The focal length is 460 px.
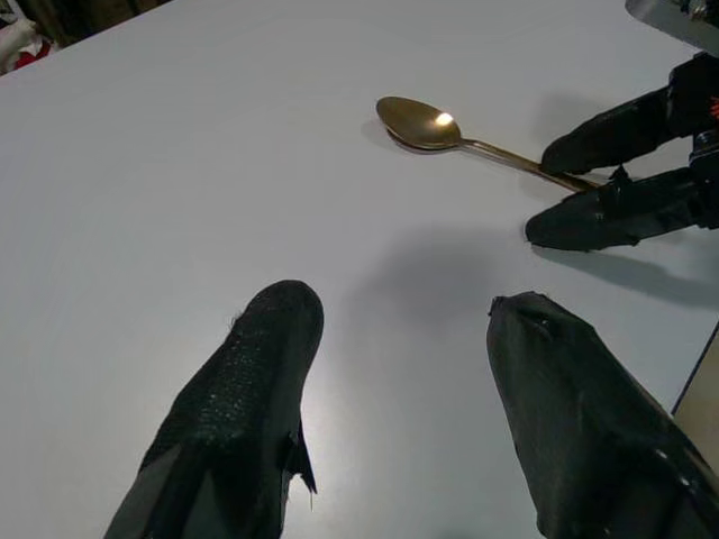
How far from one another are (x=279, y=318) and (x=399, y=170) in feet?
0.790

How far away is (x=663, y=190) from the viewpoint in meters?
0.197

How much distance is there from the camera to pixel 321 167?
316mm

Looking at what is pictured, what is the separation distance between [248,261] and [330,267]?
0.051 meters

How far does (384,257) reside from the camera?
0.855 ft

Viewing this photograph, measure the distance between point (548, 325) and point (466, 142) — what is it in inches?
10.09

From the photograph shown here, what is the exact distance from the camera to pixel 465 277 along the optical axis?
24.4 cm

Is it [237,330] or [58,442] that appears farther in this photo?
[58,442]

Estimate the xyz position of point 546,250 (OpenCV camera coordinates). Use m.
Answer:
(0.101, -0.011, 0.252)

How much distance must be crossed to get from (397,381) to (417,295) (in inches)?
1.98

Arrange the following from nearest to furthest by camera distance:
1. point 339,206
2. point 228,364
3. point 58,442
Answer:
1. point 228,364
2. point 58,442
3. point 339,206

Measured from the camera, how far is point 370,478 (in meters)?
0.185

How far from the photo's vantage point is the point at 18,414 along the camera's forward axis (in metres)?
0.224

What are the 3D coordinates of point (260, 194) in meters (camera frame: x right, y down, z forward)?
(-0.069, -0.050, 0.307)

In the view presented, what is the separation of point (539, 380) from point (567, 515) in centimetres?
2.0

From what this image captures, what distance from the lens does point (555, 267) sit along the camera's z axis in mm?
244

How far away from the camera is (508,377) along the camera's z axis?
9.0cm

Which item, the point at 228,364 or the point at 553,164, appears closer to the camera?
the point at 228,364

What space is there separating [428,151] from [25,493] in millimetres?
287

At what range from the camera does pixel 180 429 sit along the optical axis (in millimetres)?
60

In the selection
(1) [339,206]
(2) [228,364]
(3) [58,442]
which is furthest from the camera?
(1) [339,206]

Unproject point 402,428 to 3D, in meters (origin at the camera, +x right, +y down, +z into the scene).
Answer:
(0.017, 0.068, 0.196)

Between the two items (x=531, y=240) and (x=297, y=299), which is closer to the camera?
(x=297, y=299)
